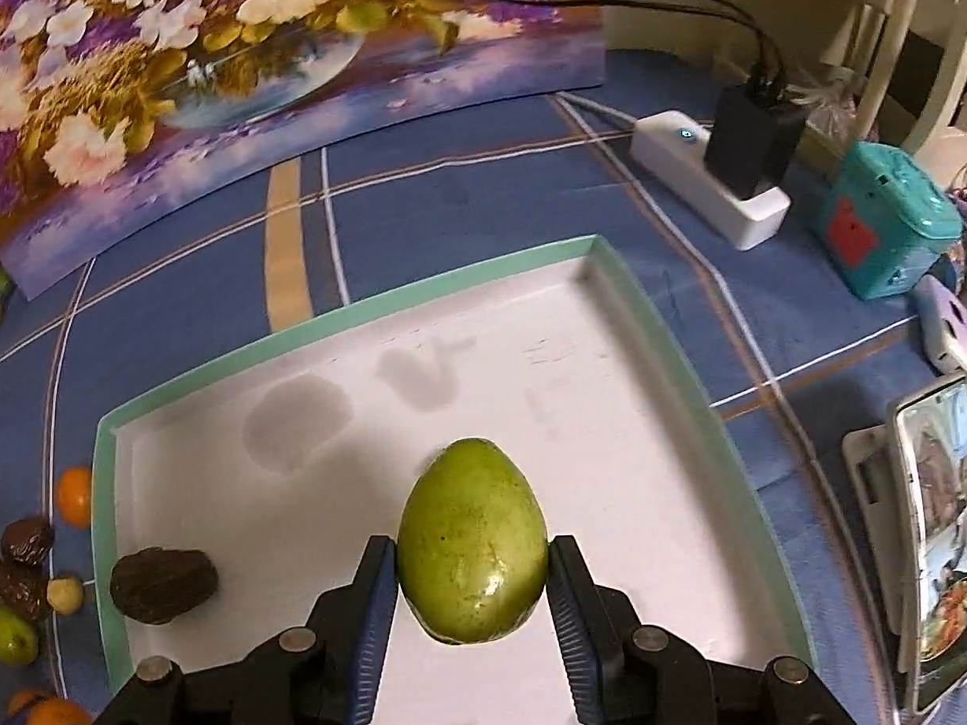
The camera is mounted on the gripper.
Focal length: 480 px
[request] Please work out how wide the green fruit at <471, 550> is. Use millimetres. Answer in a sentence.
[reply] The physical width of the green fruit at <471, 550> comes out to 35 millimetres.
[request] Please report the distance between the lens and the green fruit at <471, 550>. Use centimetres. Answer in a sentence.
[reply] Along the camera's viewing axis, the green fruit at <471, 550> is 10.1 centimetres out.
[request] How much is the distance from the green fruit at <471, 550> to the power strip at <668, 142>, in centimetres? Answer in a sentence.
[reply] The vector from the green fruit at <471, 550> to the power strip at <668, 142> has a length of 30.0 centimetres.
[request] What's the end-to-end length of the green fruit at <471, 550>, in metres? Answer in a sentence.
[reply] Measured end to end, the green fruit at <471, 550> is approximately 0.050 metres.
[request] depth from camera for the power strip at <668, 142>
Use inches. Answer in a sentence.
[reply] From where the picture was taken, the power strip at <668, 142> is about 10.3 inches away.
